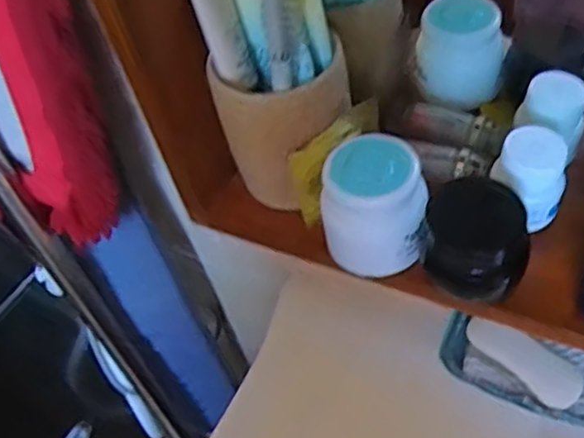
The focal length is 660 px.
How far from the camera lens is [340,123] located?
358 millimetres

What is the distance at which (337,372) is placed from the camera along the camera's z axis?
1.933 feet

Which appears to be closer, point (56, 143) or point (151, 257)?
point (56, 143)

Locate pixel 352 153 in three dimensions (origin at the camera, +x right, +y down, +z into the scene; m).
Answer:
(0.031, -0.034, 0.338)

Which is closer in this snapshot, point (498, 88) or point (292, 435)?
point (498, 88)

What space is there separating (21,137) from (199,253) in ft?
0.737

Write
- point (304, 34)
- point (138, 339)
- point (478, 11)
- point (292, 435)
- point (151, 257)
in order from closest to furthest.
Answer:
point (304, 34) → point (478, 11) → point (292, 435) → point (151, 257) → point (138, 339)

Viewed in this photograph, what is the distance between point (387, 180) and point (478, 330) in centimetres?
19.8

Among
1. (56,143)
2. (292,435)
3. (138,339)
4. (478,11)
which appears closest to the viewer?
(478,11)

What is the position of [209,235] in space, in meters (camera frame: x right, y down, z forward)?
(-0.081, 0.017, 0.683)

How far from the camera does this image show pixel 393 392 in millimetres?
579

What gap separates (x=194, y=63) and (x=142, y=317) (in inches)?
16.06

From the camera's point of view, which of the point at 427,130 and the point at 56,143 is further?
the point at 56,143

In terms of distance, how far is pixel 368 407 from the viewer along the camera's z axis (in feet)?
1.902

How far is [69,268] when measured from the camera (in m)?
0.625

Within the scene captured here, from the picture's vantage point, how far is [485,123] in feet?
1.274

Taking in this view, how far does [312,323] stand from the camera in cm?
59.8

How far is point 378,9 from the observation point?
375 mm

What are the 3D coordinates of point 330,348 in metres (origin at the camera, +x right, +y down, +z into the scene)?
(0.035, 0.115, 0.594)

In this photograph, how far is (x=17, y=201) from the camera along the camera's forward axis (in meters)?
0.550

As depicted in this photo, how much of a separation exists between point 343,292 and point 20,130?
29.1cm

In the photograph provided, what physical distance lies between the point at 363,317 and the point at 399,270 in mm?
252

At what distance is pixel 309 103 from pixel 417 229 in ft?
0.278
